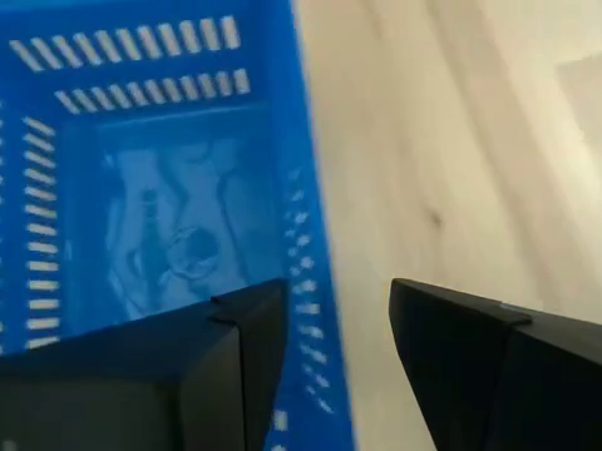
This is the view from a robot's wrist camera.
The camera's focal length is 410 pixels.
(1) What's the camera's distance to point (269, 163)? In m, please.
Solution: 0.19 m
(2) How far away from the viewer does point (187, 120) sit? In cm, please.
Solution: 20 cm
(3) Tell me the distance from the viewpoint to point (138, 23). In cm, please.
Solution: 16 cm
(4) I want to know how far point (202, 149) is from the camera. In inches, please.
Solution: 8 in
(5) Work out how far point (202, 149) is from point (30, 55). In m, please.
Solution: 0.08 m
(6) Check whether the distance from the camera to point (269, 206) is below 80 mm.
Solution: no
